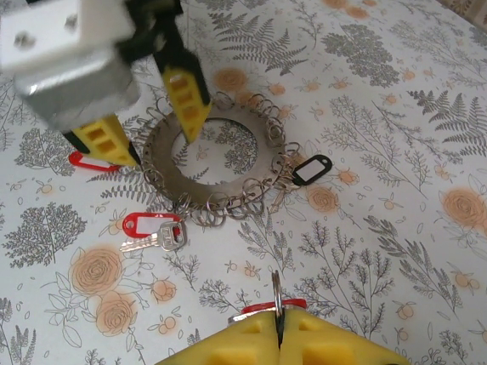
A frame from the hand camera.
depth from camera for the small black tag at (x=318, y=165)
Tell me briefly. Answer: The camera is separated from the small black tag at (x=318, y=165) by 13.2 inches.
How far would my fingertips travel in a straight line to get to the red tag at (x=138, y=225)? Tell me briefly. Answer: The red tag at (x=138, y=225) is located 8.9 inches from the end effector's fingertips.
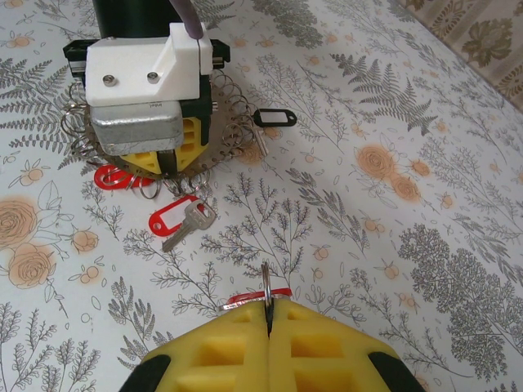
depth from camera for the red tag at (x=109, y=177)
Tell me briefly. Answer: The camera is separated from the red tag at (x=109, y=177) by 10.7 inches.
